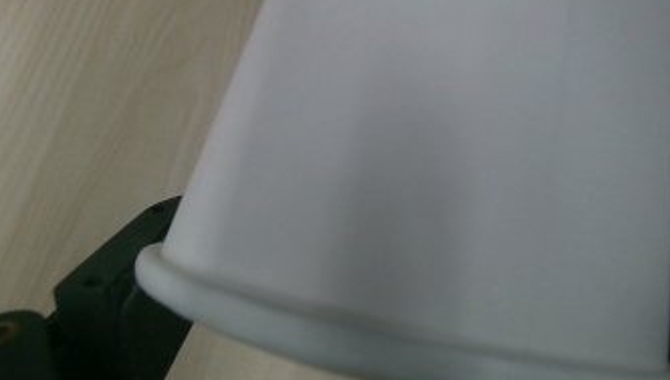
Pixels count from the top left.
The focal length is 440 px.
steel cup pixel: Not found
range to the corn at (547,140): No corn visible
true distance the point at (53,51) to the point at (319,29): 21.2cm
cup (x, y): (440,146)
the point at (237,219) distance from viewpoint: 6.2cm
